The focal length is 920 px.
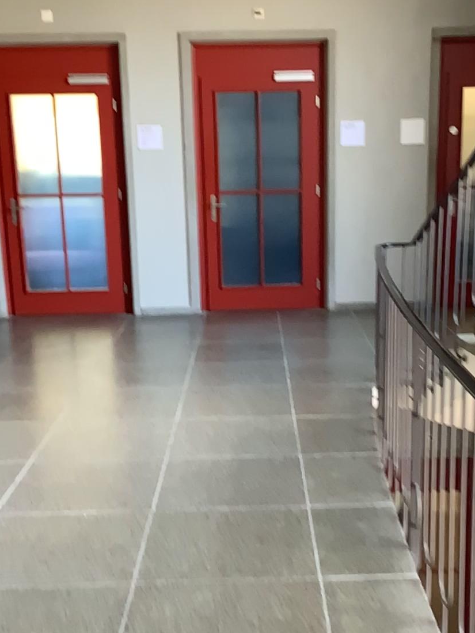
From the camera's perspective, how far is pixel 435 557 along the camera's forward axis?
3.14m

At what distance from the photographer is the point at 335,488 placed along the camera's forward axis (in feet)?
14.0

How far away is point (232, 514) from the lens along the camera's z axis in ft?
13.0

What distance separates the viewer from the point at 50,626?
10.0ft

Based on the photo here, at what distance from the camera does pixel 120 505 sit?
4.08m

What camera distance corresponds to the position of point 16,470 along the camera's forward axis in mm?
4523

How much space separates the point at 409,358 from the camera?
3357 millimetres

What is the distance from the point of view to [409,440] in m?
3.46

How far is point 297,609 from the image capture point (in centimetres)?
314
